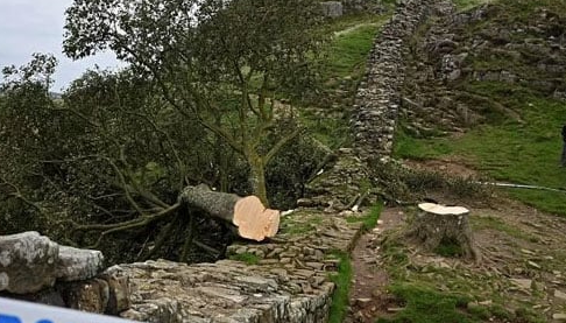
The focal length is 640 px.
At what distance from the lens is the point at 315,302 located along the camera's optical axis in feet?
28.7

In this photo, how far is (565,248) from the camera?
42.2 ft

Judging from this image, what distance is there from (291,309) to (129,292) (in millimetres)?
2748

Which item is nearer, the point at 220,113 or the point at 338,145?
the point at 220,113

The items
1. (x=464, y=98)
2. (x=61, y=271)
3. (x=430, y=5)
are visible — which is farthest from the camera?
(x=430, y=5)

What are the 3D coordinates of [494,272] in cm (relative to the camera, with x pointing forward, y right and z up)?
(1115, 374, -196)

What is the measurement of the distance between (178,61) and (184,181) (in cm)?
270

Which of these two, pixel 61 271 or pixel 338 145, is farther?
pixel 338 145

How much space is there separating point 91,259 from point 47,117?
10.5m

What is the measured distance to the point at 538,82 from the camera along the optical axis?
26477 mm

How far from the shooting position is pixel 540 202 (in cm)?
1646

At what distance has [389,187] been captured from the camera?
1652 centimetres

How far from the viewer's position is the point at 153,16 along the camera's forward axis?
1381 centimetres

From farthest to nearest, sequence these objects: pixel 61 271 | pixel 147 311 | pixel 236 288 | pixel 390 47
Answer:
pixel 390 47 → pixel 236 288 → pixel 147 311 → pixel 61 271

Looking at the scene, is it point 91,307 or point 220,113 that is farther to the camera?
point 220,113

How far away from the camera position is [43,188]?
13.8 m

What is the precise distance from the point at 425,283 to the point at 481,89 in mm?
17685

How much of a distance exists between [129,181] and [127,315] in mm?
9463

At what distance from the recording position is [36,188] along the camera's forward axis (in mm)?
14242

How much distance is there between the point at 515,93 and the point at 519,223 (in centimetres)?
1268

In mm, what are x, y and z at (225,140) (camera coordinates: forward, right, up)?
(14226, -1280, 467)

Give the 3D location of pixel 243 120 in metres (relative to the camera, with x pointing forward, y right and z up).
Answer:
(13.75, -0.84, 0.88)

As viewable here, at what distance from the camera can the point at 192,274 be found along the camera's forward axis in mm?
8493
